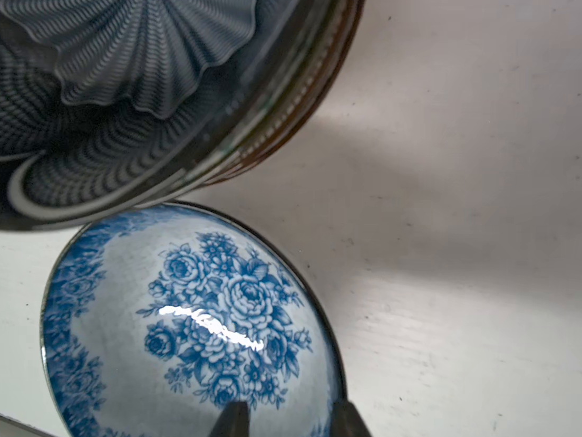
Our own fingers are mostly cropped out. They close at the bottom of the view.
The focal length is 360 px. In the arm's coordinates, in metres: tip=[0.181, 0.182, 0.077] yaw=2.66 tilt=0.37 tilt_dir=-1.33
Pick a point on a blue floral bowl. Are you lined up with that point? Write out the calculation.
Blue floral bowl: at (186, 324)
Where the gripper would land: (314, 328)
Error right in the picture: about -0.064 m
Error up in the picture: about -0.012 m
Picture right, in the arm's axes = (cos(yaw), sin(yaw)) = (cos(2.66), sin(2.66)) = (-0.886, 0.463)
Picture up, in the arm's axes = (-sin(yaw), cos(yaw)) = (-0.463, -0.886)
Move = error right * picture right + error up * picture up = -0.064 * (-0.886, 0.463) + (-0.012) * (-0.463, -0.886) = (0.062, -0.019) m
New position = tip + move = (0.181, 0.182) + (0.062, -0.019) = (0.243, 0.163) m
Distance to move = sqrt(0.062^2 + (-0.019)^2) = 0.065 m
Lined up (within 0.02 m)? 0.065 >= 0.02, so no
